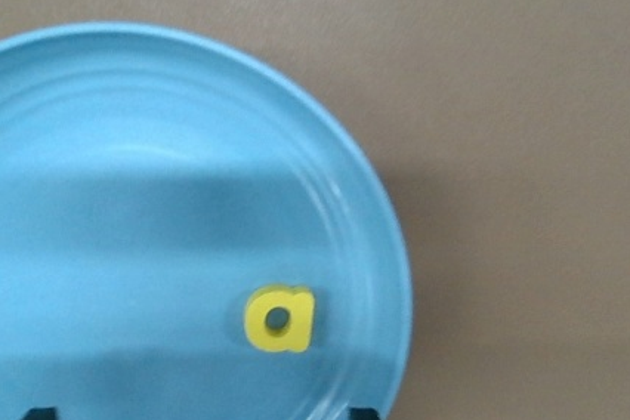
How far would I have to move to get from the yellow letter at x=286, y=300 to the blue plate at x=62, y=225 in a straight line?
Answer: 8.6 centimetres
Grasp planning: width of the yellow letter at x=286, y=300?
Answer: 2.5 centimetres
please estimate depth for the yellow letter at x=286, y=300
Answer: 20.8 centimetres
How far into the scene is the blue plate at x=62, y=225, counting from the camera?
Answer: 20.9 centimetres
